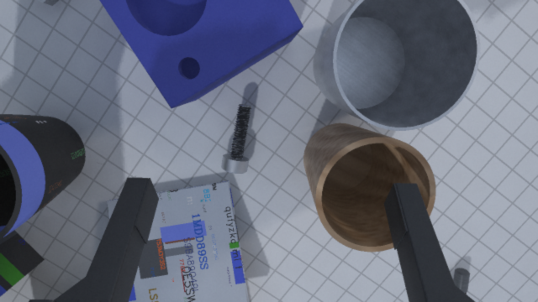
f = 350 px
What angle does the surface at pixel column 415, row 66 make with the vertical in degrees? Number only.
3
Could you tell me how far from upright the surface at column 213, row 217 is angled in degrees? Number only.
77
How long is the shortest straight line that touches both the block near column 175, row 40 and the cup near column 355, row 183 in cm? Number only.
5
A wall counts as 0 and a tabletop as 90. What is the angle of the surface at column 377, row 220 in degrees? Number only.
3
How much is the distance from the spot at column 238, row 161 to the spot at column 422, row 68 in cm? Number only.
11
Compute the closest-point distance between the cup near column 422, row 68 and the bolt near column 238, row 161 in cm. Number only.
4
